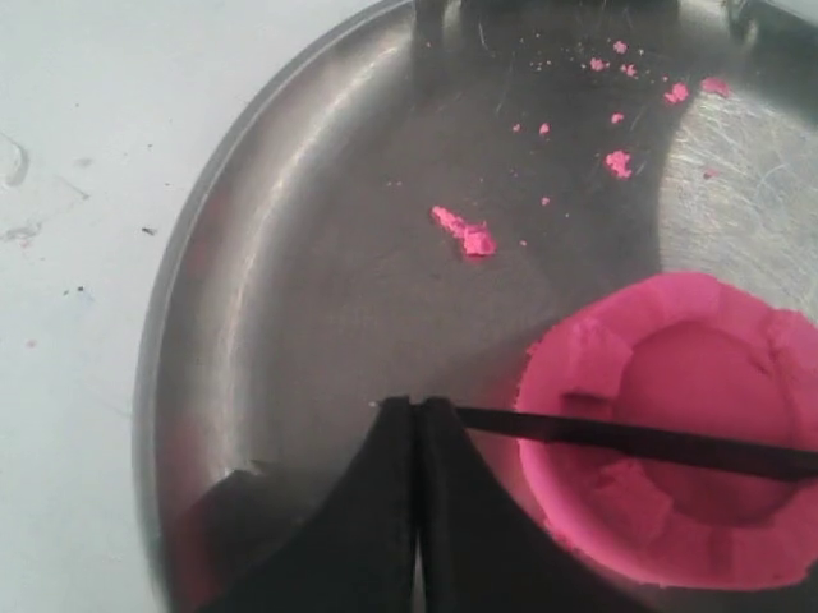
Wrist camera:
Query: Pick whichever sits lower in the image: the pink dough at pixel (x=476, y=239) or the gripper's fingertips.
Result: the gripper's fingertips
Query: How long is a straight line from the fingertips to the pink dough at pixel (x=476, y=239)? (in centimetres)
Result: 6.5
